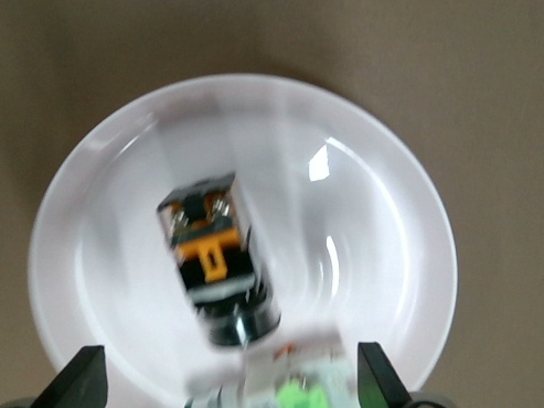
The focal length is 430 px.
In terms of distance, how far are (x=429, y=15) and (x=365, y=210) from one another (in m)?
0.084

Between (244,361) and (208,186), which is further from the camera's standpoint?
(244,361)

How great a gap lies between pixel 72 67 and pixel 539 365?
260 mm

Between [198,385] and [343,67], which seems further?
[198,385]

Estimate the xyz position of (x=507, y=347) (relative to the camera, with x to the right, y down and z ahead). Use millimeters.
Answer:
(116, 71, 213)

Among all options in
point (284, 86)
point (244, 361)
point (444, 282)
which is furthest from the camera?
point (244, 361)

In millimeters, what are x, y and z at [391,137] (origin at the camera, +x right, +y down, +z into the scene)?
(47, -27, 171)

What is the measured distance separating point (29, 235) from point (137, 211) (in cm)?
5.5

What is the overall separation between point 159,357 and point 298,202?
0.103m

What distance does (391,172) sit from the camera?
0.589 feet

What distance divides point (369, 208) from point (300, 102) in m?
0.056

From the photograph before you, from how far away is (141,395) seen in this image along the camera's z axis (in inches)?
8.25

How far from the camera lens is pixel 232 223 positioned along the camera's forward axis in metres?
0.161

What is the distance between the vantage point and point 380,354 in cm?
13.9

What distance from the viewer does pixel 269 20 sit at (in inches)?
6.77

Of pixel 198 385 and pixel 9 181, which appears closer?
pixel 9 181

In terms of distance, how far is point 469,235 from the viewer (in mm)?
198

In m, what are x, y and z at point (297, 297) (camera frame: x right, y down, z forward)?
(0.012, 0.043, 0.200)

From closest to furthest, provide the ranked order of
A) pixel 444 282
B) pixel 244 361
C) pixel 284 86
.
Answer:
pixel 284 86 → pixel 444 282 → pixel 244 361

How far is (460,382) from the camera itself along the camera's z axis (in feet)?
0.716

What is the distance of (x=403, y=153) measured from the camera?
17.3 cm

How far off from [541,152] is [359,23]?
9.8 cm

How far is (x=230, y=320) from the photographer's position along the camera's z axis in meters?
0.168
